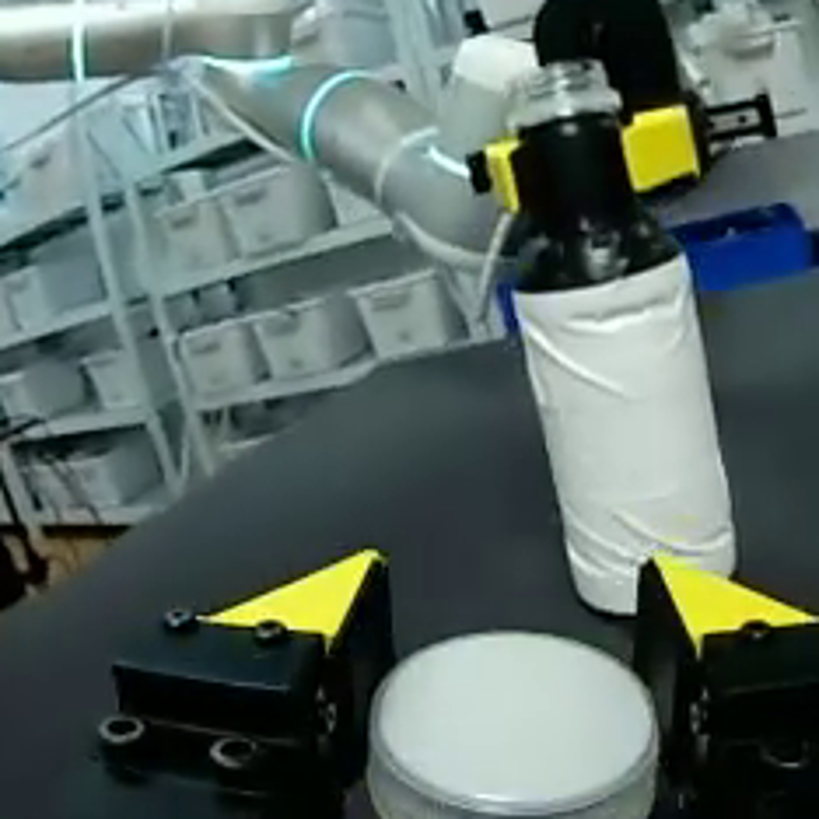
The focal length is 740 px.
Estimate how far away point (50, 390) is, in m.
2.738
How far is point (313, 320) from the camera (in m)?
2.139
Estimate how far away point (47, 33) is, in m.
0.607
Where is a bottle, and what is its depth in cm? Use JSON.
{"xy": [610, 316], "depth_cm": 23.1}
